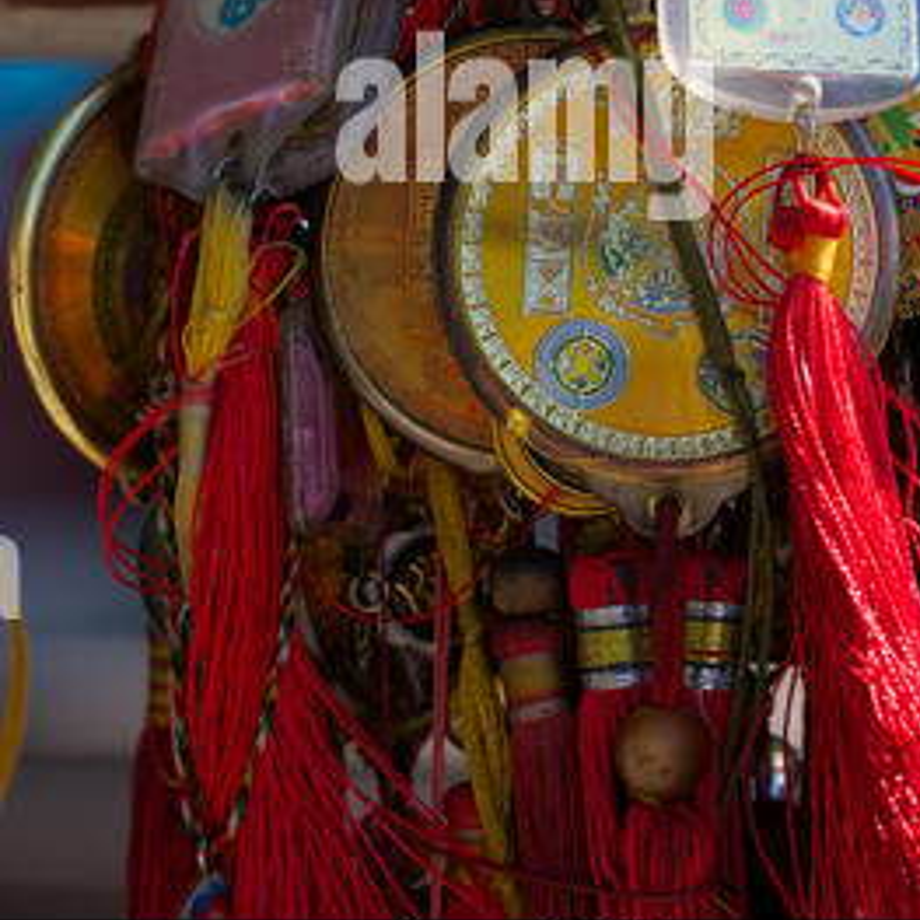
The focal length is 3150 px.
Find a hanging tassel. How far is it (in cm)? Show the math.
Pixel: (260, 680)
Edge pixels: (260, 253), (288, 918)
Size in the image = √((288 − 260)² + (918 − 253)²) = 666 px
Real size ≈ 10.7 cm
Distance = focal length × real size / size in the image = 3150 × 10.7 / 666 = 50.6 cm
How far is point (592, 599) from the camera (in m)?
0.505
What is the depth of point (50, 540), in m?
0.603
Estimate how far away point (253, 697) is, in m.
0.509
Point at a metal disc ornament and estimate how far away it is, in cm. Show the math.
Pixel: (404, 271)
Edge pixels: (393, 425), (449, 50)
Size in the image = √((449 − 393)² + (425 − 50)²) = 379 px
Real size ≈ 6.3 cm
Distance = focal length × real size / size in the image = 3150 × 6.3 / 379 = 52.4 cm
